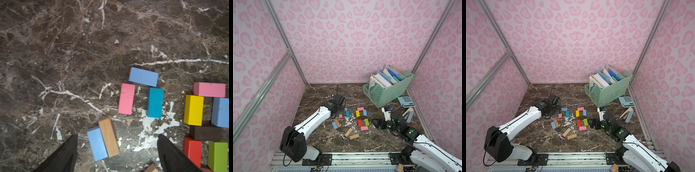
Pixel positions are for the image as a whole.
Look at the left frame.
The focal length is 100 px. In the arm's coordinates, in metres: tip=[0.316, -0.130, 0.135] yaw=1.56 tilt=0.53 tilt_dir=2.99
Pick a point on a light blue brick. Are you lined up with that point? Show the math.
Light blue brick: at (143, 76)
Spot straight below the gripper: (113, 112)
Gap right in the image ≈ 0.065 m
Gap up in the image ≈ 0.075 m
Image right, in the arm's axes = (cos(yaw), sin(yaw)) = (cos(1.56), sin(1.56)) = (0.011, 1.000)
Image up, in the arm's axes = (-sin(yaw), cos(yaw)) = (-1.000, 0.011)
Move = gap right × image right + gap up × image up = 0.065 × (0.011, 1.000) + 0.075 × (-1.000, 0.011) = (-0.074, 0.066) m
New position = tip + move = (0.316, -0.130) + (-0.074, 0.066) = (0.242, -0.064) m
Length of the move = √((-0.074)² + 0.066²) = 0.099 m
Lined up (within 0.02 m)? 0.099 ≥ 0.02, so no
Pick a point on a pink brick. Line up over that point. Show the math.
Pink brick: at (126, 98)
Spot straight below the gripper: (113, 112)
Gap right in the image ≈ 0.029 m
Gap up in the image ≈ 0.030 m
Image right, in the arm's axes = (cos(yaw), sin(yaw)) = (cos(1.56), sin(1.56)) = (0.011, 1.000)
Image up, in the arm's axes = (-sin(yaw), cos(yaw)) = (-1.000, 0.011)
Move = gap right × image right + gap up × image up = 0.029 × (0.011, 1.000) + 0.030 × (-1.000, 0.011) = (-0.030, 0.029) m
New position = tip + move = (0.316, -0.130) + (-0.030, 0.029) = (0.286, -0.101) m
Length of the move = √((-0.030)² + 0.029²) = 0.042 m
Already lined up (within 0.02 m)? 0.042 ≥ 0.02, so no
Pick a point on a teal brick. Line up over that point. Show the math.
Teal brick: at (154, 102)
Spot straight below the gripper: (113, 112)
Gap right in the image ≈ 0.090 m
Gap up in the image ≈ 0.023 m
Image right, in the arm's axes = (cos(yaw), sin(yaw)) = (cos(1.56), sin(1.56)) = (0.011, 1.000)
Image up, in the arm's axes = (-sin(yaw), cos(yaw)) = (-1.000, 0.011)
Move = gap right × image right + gap up × image up = 0.090 × (0.011, 1.000) + 0.023 × (-1.000, 0.011) = (-0.022, 0.090) m
New position = tip + move = (0.316, -0.130) + (-0.022, 0.090) = (0.294, -0.040) m
Length of the move = √((-0.022)² + 0.090²) = 0.093 m
Already lined up (within 0.02 m)? 0.093 ≥ 0.02, so no
